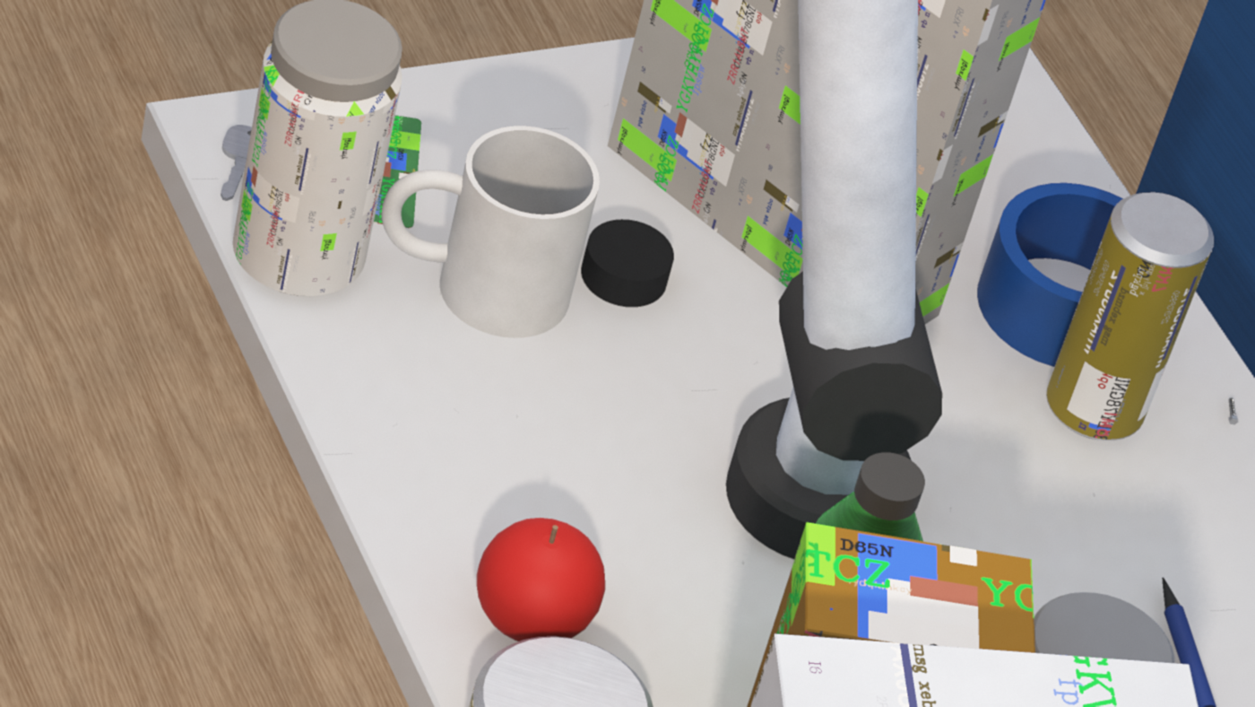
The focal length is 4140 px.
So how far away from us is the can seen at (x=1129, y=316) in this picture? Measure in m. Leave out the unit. 2.1
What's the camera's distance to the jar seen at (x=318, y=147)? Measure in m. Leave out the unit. 2.0
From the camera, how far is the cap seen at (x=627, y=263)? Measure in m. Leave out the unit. 2.1
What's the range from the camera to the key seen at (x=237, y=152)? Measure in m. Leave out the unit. 2.2
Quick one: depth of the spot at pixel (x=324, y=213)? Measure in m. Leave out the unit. 2.1
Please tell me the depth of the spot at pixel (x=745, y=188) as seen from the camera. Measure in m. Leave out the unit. 2.2
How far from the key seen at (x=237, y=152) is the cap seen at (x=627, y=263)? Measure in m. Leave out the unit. 0.2
